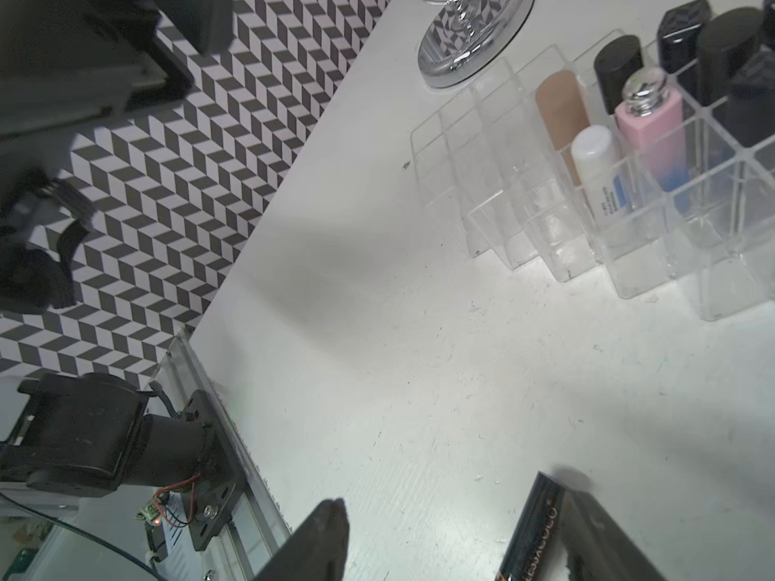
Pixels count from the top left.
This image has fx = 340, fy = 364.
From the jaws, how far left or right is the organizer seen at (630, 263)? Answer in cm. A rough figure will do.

Maybe 10 centimeters right.

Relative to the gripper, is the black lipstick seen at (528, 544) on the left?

Nope

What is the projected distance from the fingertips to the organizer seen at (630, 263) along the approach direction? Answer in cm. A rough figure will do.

The organizer seen at (630, 263): 12 centimeters.

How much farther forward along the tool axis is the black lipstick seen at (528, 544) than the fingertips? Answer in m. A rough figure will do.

Still 0.04 meters.

